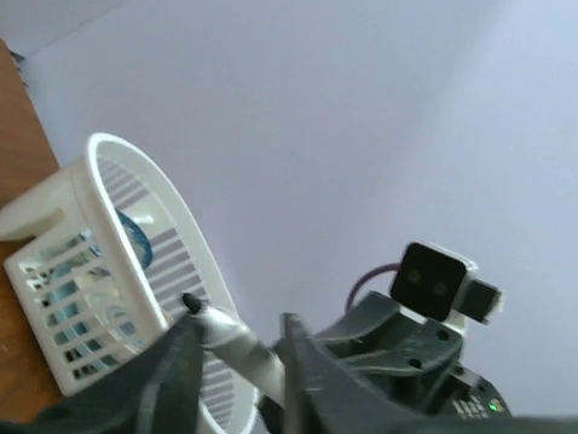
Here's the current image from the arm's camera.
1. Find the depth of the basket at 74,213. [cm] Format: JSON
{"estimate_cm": 48.5}
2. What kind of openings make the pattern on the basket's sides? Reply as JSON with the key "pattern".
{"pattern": "rows of slots"}
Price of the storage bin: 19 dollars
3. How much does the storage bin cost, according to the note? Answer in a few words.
19 dollars
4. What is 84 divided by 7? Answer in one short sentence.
84 divided by 7 is 12.
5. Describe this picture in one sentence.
A dark gripper holds a whitish object with a dark tip near a white plastic container on a brown surface, with a plain pale wall behind.
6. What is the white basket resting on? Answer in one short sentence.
The basket is on a brown wooden surface.
